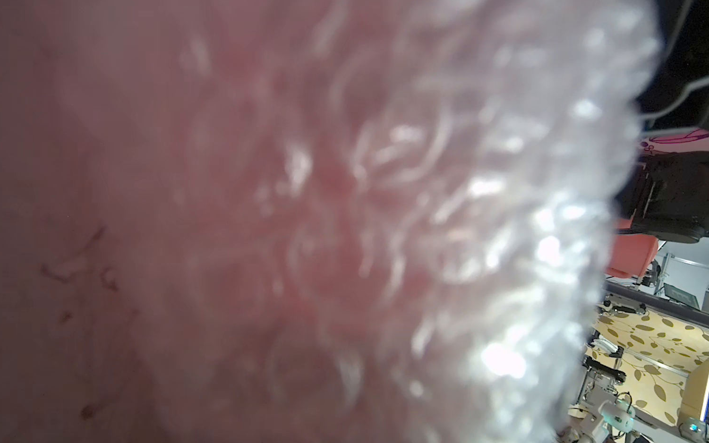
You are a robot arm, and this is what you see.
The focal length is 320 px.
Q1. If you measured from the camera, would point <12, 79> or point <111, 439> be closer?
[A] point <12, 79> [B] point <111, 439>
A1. [A] point <12, 79>

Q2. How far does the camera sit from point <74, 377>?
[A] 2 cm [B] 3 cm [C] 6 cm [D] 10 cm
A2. [C] 6 cm

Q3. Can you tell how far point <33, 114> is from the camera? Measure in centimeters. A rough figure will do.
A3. 4 cm.

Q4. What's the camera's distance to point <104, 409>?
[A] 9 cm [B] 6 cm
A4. [B] 6 cm

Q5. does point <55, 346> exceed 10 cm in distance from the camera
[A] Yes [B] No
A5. [B] No

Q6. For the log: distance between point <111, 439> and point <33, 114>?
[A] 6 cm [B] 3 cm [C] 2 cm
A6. [A] 6 cm

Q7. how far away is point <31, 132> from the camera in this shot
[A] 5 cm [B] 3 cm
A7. [A] 5 cm

